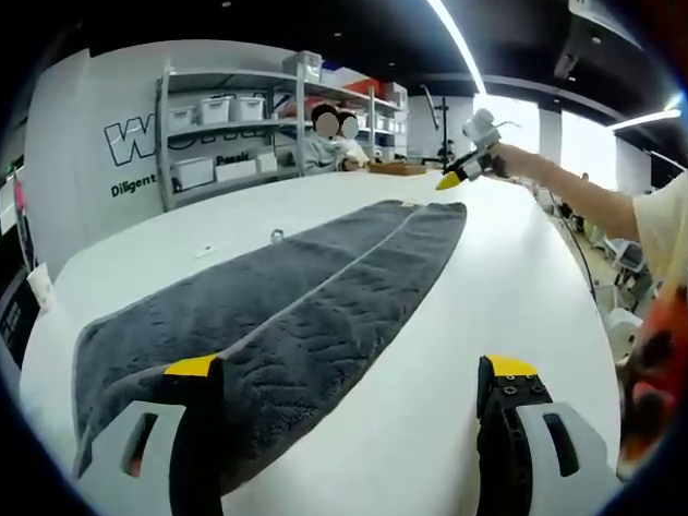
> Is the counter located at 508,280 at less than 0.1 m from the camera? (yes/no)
No
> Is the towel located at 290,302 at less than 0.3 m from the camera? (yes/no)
Yes
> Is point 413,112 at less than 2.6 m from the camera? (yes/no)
No
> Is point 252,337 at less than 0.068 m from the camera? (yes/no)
No
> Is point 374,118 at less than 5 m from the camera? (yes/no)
Yes
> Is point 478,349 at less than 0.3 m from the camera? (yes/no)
Yes
